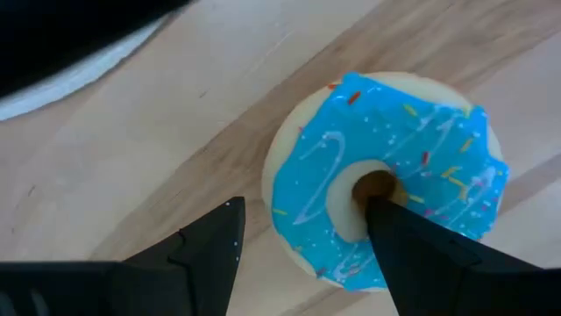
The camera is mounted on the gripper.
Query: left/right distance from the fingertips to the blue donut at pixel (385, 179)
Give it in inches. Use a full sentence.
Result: In the left-right direction, the blue donut at pixel (385, 179) is displaced from the claw by 1.0 inches right.
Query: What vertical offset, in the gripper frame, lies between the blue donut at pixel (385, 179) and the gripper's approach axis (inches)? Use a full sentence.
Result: In the gripper's own frame, the blue donut at pixel (385, 179)'s up/down displacement from the approach line is 0.6 inches up.
